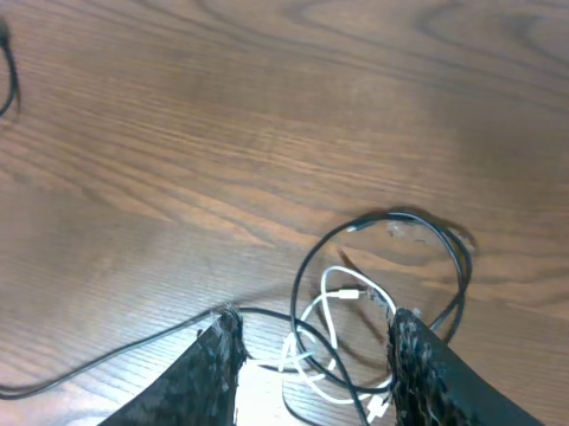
The distance from the camera to the surface at (373, 348) comes out to 35 cm.
Between the surface at (413, 226) and the surface at (216, 380), the one closer to the camera is the surface at (216, 380).
Measured in 3D, the distance from the surface at (179, 113) to the surface at (180, 273) is 17 cm.
Seen from the camera, the surface at (465, 282) lies at a depth of 34 cm.
In the real scene, the surface at (413, 226) and the surface at (373, 348) are separated by 12 cm, point to point.
